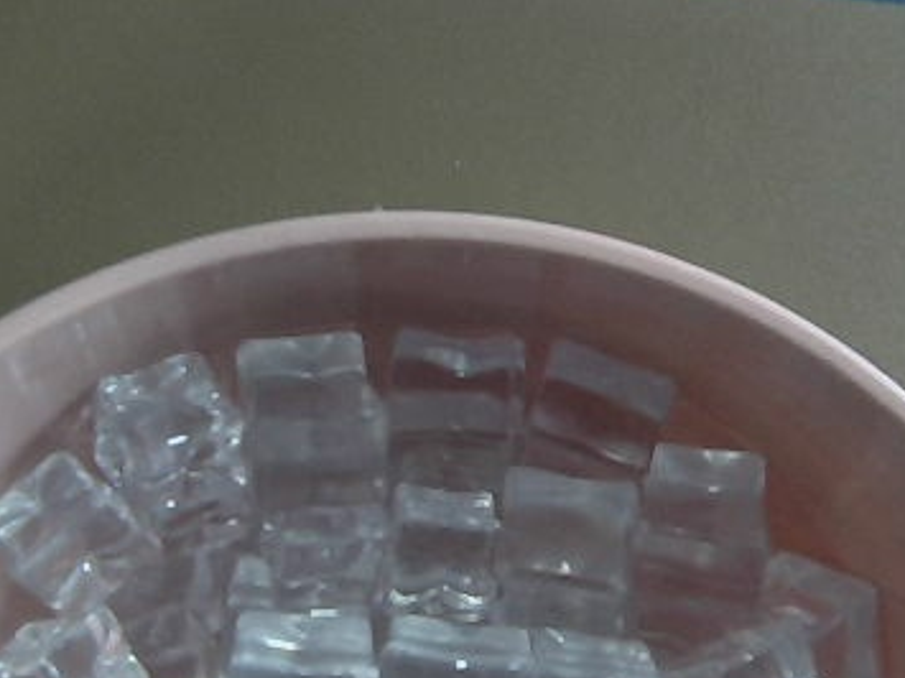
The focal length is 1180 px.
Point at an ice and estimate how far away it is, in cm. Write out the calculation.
Position in the image: (70, 541)
Endpoints: (18, 480), (110, 589)
Apparent span = sqrt((110 - 18)^2 + (589 - 480)^2) = 143 px
Physical span: about 2.3 cm
Depth = focal length * physical span / apparent span = 1180 * 2.3 / 143 = 19.0 cm
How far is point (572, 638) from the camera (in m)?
0.198
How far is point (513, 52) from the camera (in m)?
0.245
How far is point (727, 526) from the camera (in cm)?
20.1
